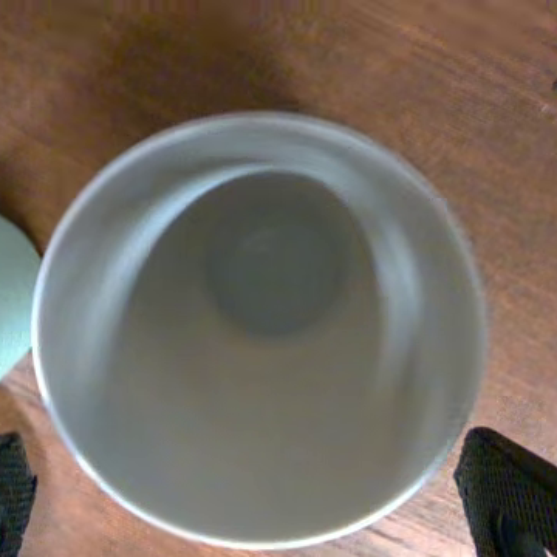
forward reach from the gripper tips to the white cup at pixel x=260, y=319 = 7.1cm
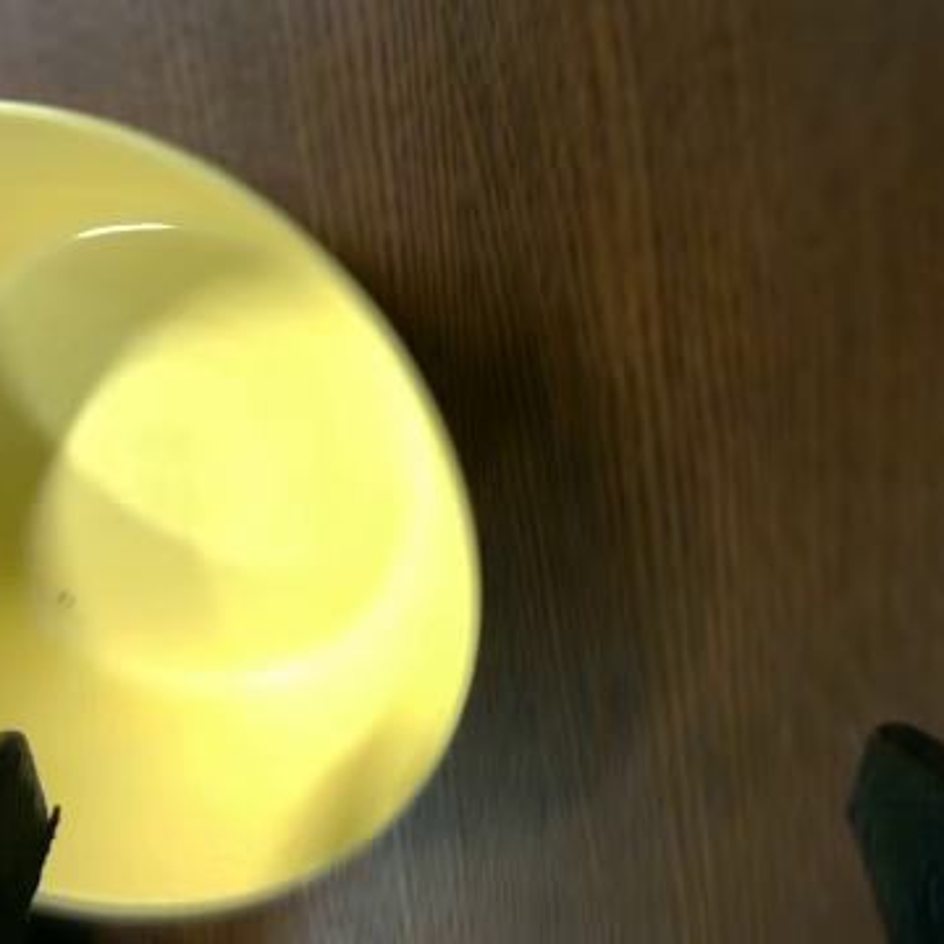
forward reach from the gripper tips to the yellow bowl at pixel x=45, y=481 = 7.2cm
